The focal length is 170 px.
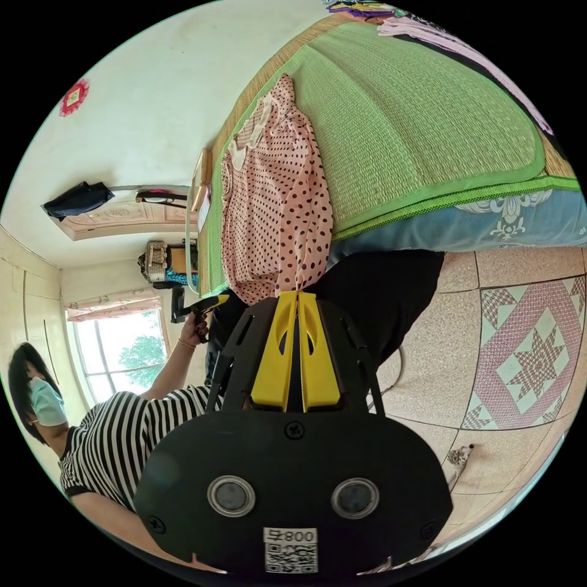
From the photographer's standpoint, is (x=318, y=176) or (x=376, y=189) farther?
(x=318, y=176)

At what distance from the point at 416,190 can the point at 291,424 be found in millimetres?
207

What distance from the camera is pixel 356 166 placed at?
17.5 centimetres

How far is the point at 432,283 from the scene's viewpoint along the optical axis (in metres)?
0.253

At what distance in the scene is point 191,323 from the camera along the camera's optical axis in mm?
467

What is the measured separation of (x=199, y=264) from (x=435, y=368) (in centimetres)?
141.9

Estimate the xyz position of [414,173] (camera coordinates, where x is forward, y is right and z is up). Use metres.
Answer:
(0.121, 0.121, 0.127)

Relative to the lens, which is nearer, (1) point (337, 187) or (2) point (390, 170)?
(2) point (390, 170)

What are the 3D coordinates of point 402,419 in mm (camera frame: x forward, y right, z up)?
(610, 517, -590)

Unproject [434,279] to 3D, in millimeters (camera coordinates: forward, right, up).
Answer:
(259, 261, 36)

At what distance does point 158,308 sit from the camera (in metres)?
2.304

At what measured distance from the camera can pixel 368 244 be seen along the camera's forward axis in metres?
0.210

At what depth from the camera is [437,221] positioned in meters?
0.130

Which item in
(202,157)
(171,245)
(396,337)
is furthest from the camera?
(171,245)

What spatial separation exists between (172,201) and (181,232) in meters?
0.874

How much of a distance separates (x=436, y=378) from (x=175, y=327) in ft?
10.875

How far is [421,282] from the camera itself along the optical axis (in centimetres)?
23.1

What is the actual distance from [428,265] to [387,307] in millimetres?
140

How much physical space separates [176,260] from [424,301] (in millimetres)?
2694

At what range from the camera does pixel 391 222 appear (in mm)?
159

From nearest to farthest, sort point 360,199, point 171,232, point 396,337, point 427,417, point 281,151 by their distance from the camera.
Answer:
point 360,199
point 396,337
point 281,151
point 427,417
point 171,232

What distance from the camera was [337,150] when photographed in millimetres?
191

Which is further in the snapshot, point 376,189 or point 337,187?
point 337,187
